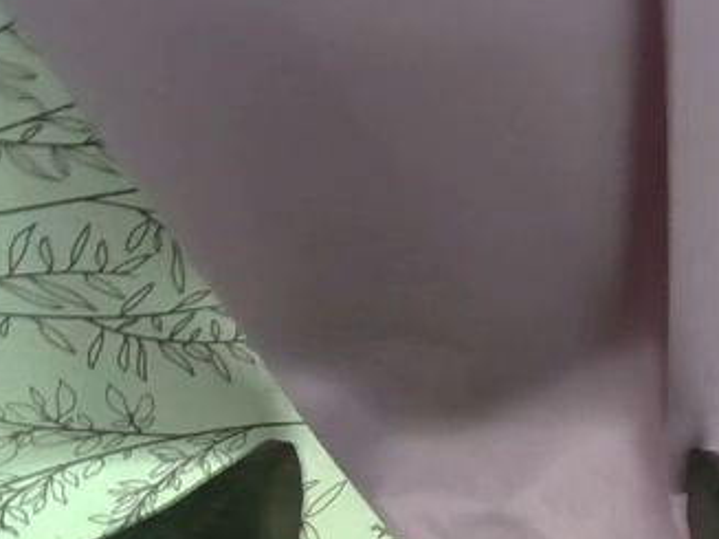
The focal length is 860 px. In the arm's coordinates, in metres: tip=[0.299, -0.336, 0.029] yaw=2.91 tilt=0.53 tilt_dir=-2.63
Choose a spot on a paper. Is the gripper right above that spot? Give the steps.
Paper: pixel (493, 221)
Where the gripper would land: (473, 436)
Error right in the image ≈ 0.004 m
Error up in the image ≈ 0.041 m
Image right, in the arm's axes = (cos(yaw), sin(yaw)) = (cos(2.91), sin(2.91)) = (-0.973, 0.230)
Image up, in the arm's axes = (-sin(yaw), cos(yaw)) = (-0.230, -0.973)
Move = error right × image right + error up × image up = 0.004 × (-0.973, 0.230) + 0.041 × (-0.230, -0.973) = (-0.013, -0.039) m
Goal = tip + move = (0.299, -0.336) + (-0.013, -0.039) = (0.286, -0.375) m
Distance to move = √((-0.013)² + (-0.039)²) = 0.041 m
Lined up (within 0.02 m)? 0.041 ≥ 0.02, so no
